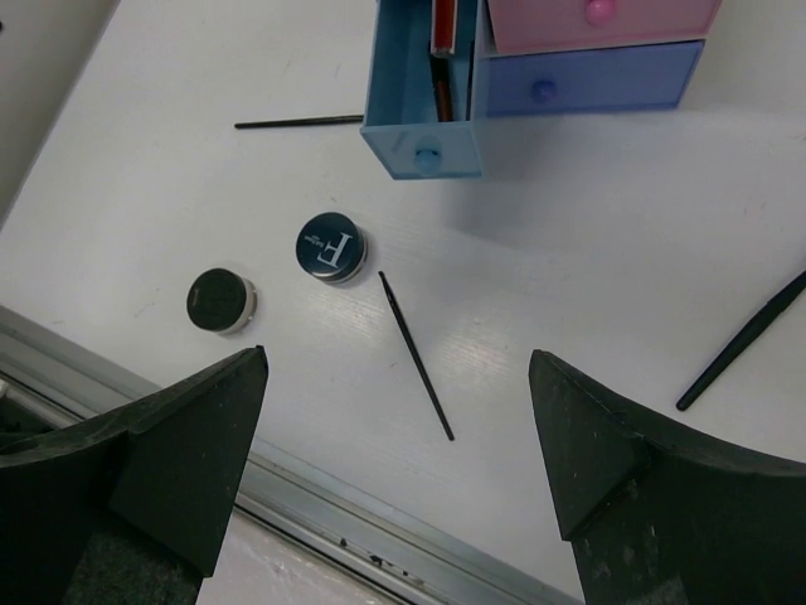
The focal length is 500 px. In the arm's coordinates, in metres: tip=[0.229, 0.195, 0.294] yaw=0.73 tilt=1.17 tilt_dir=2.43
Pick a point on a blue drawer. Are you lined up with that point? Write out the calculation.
Blue drawer: at (631, 78)
Spot straight below the gripper: (509, 411)
Gap right in the picture: about 0.117 m
Gap up in the picture: about 0.258 m
Picture right, in the arm's axes = (cos(yaw), sin(yaw)) = (cos(0.73), sin(0.73)) = (0.745, 0.667)
Picture up, in the arm's axes = (-sin(yaw), cos(yaw)) = (-0.667, 0.745)
Move = gap right * picture right + gap up * picture up = 0.117 * (0.745, 0.667) + 0.258 * (-0.667, 0.745) = (-0.085, 0.270) m
Target = tip + move = (0.229, 0.195) + (-0.085, 0.270) = (0.144, 0.465) m
Distance to move = sqrt((-0.085)^2 + 0.270^2) = 0.283 m
Lined up (within 0.02 m)? 0.283 >= 0.02, so no
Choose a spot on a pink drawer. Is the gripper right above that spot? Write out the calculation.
Pink drawer: at (527, 25)
Spot straight below the gripper: (509, 411)
Gap right in the picture: about 0.040 m
Gap up in the picture: about 0.269 m
Picture right, in the arm's axes = (cos(yaw), sin(yaw)) = (cos(0.73), sin(0.73)) = (0.745, 0.667)
Picture up, in the arm's axes = (-sin(yaw), cos(yaw)) = (-0.667, 0.745)
Move = gap right * picture right + gap up * picture up = 0.040 * (0.745, 0.667) + 0.269 * (-0.667, 0.745) = (-0.150, 0.227) m
Target = tip + move = (0.229, 0.195) + (-0.150, 0.227) = (0.079, 0.422) m
Distance to move = sqrt((-0.150)^2 + 0.227^2) = 0.272 m
Lined up (within 0.02 m)? 0.272 >= 0.02, so no
